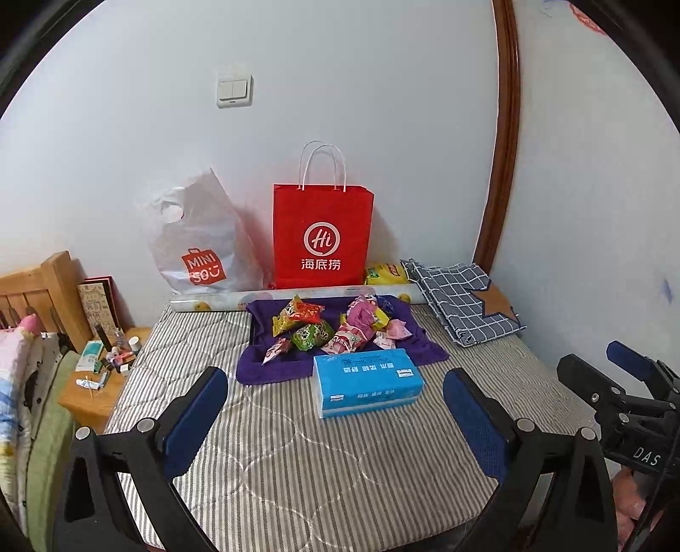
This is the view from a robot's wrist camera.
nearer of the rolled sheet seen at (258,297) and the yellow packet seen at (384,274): the rolled sheet
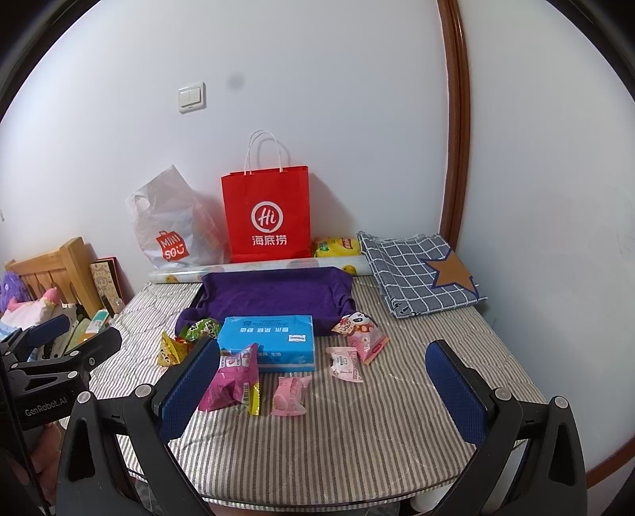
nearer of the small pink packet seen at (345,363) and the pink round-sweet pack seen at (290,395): the pink round-sweet pack
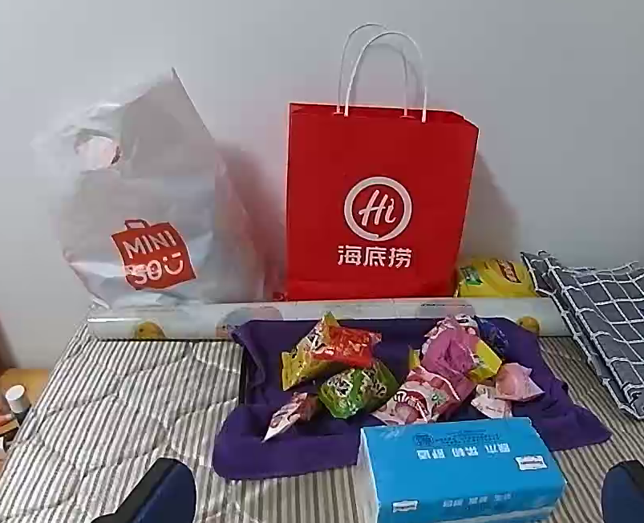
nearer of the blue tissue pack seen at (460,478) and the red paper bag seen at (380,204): the blue tissue pack
